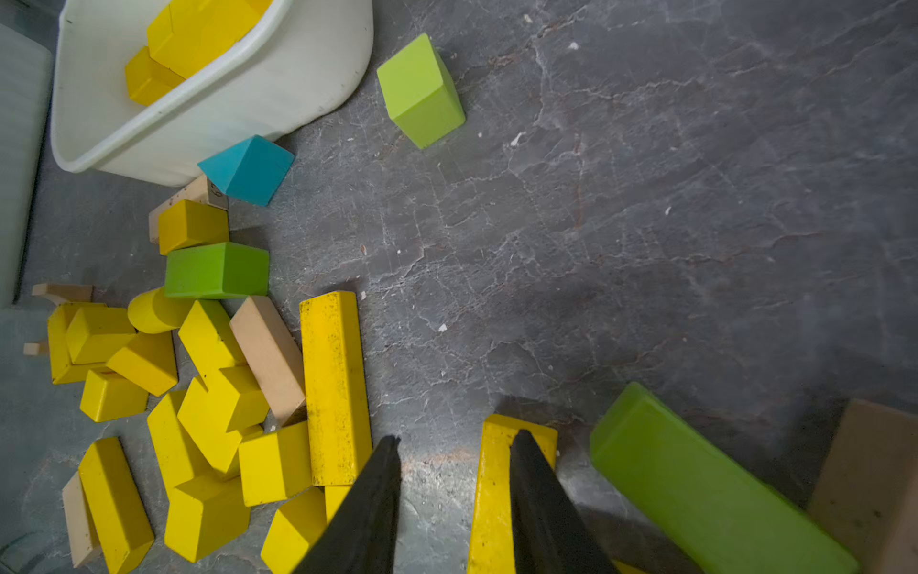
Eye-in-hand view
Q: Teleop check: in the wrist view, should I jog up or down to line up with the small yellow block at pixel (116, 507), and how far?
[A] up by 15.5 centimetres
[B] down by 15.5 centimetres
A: B
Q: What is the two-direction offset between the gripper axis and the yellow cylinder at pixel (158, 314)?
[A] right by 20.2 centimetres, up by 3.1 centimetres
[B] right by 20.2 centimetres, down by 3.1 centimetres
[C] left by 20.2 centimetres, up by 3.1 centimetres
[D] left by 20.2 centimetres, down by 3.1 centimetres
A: D
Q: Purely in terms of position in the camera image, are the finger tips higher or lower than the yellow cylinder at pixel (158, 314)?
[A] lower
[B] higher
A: A
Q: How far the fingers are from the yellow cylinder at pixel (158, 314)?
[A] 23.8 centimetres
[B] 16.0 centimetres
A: A
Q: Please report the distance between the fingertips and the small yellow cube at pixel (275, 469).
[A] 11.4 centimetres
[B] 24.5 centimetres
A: A
